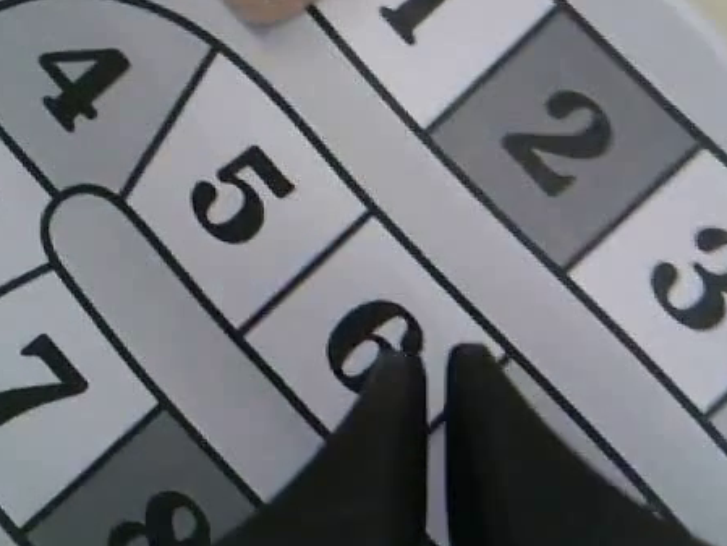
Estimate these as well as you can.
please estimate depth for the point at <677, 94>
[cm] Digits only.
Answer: 18.4
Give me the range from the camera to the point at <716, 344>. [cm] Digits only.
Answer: 18.4
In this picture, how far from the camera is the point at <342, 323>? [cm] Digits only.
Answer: 19.3
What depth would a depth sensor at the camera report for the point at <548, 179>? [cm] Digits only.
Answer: 18.8
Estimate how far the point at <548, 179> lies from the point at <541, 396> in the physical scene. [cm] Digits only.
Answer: 5.1
